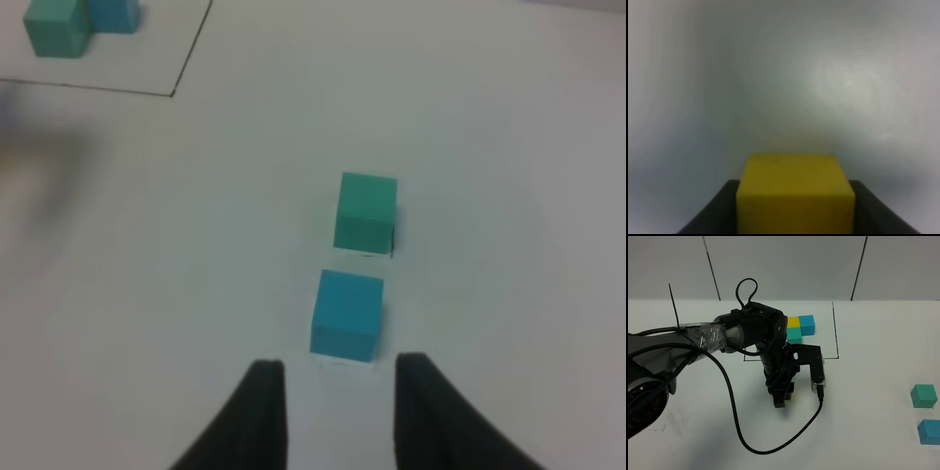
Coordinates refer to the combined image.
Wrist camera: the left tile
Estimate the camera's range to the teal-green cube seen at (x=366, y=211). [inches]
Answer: 16 inches
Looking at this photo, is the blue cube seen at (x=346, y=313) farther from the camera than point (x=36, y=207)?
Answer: No
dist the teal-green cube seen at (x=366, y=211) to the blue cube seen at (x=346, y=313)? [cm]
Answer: 8 centimetres
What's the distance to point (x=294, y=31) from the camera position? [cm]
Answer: 62 centimetres
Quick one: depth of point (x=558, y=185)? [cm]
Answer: 50 centimetres
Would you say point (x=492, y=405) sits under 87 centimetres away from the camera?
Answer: Yes
